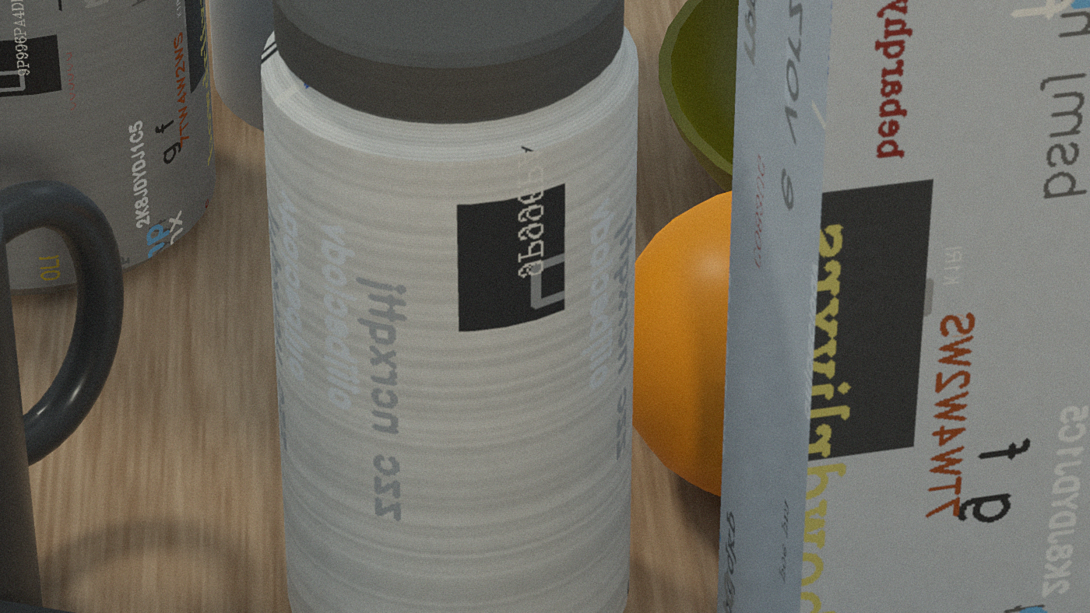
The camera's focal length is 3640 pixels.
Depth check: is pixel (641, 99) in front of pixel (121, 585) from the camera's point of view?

No

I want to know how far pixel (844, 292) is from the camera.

Looking through the camera, pixel (844, 292) is about 638 mm away.

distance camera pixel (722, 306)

Pixel (722, 306) sits 748 mm from the camera.

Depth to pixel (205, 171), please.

Pixel (205, 171) is at a depth of 864 mm.

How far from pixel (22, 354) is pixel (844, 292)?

The vector from pixel (844, 292) to pixel (22, 354) has a length of 259 mm.

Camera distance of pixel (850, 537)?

Along the camera's viewing axis, pixel (850, 537) is 671 mm out.

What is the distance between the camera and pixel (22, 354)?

Pixel (22, 354) sits 831 mm from the camera.

